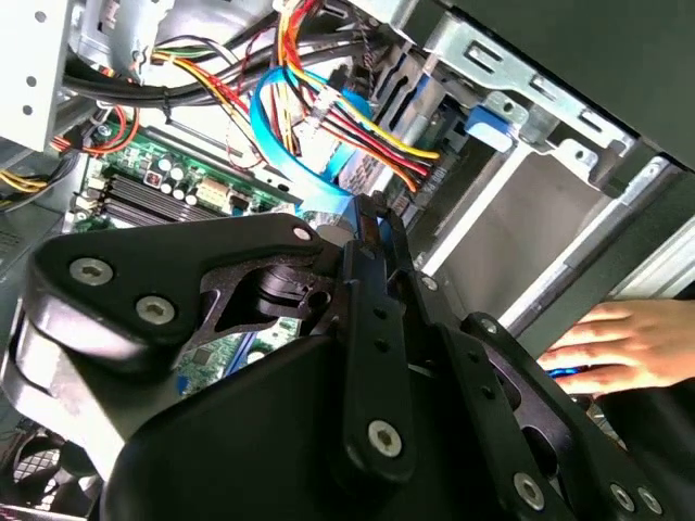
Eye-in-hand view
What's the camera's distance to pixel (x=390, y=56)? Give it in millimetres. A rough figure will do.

roughly 251 mm

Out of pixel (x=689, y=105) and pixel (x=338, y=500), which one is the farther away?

pixel (x=689, y=105)

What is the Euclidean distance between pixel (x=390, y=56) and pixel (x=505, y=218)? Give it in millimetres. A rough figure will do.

roughly 117 mm

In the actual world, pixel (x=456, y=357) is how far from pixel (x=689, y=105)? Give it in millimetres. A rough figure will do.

roughly 121 mm

